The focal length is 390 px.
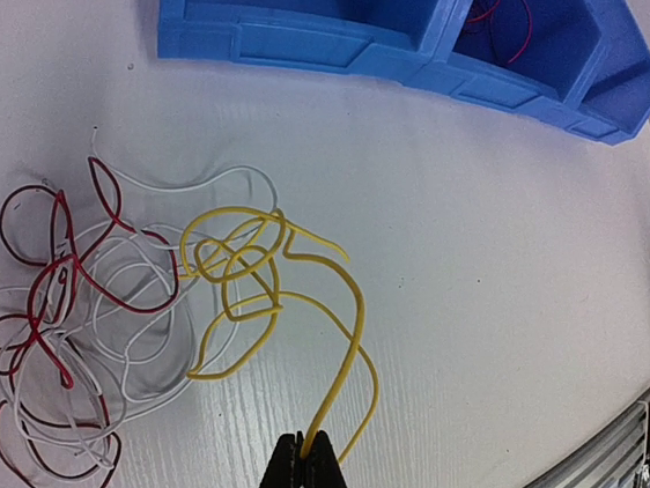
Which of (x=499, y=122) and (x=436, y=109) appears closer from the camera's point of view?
(x=436, y=109)

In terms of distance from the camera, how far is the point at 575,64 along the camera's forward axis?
0.807 ft

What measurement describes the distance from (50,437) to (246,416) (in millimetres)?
107

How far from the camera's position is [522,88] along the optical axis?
24.8 cm

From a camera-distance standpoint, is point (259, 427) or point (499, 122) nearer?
point (259, 427)

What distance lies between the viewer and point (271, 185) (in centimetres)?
21.9

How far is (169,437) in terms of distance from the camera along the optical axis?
0.570 feet

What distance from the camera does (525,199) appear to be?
0.306m

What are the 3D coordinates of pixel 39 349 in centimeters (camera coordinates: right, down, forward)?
(-14.1, 5.3, 15.5)

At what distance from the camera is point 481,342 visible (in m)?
0.260

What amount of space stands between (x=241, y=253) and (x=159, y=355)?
6.8cm

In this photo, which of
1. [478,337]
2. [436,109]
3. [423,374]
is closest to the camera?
[423,374]

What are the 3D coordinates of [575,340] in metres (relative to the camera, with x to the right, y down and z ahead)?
(0.235, 0.089, 0.310)

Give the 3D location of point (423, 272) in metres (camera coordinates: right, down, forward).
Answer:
(0.064, 0.018, 0.250)

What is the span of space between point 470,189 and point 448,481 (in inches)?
8.36

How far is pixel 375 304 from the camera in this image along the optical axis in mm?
232

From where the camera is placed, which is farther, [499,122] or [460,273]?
[499,122]

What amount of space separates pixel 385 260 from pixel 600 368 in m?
0.288

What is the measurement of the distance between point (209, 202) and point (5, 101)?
14.1 cm

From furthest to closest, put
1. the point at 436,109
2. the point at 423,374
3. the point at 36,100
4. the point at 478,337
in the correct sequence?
the point at 436,109 > the point at 478,337 > the point at 423,374 > the point at 36,100

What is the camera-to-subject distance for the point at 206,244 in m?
0.199

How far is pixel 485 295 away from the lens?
0.881 feet

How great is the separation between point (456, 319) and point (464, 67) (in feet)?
0.543
